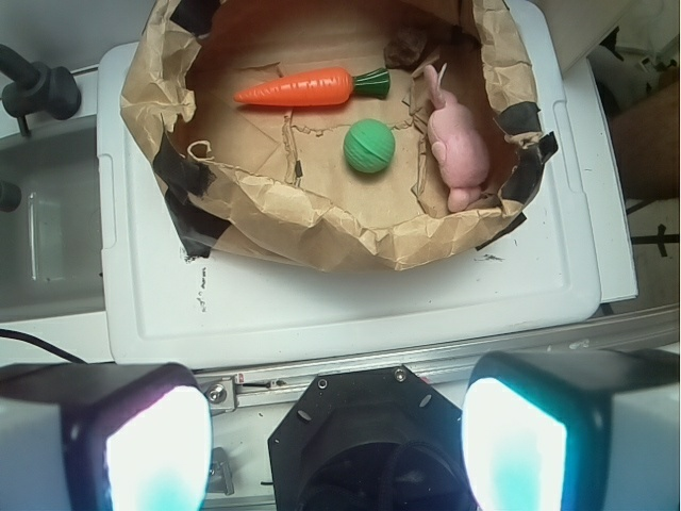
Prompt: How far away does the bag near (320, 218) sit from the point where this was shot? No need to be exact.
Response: approximately 7 in

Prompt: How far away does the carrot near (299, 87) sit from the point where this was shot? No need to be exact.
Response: approximately 11 in

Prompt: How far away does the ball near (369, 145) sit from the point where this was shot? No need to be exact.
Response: approximately 11 in

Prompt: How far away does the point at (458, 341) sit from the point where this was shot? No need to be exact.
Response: approximately 11 in

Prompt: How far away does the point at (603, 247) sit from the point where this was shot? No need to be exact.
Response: approximately 11 in

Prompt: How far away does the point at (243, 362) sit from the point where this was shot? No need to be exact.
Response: approximately 11 in

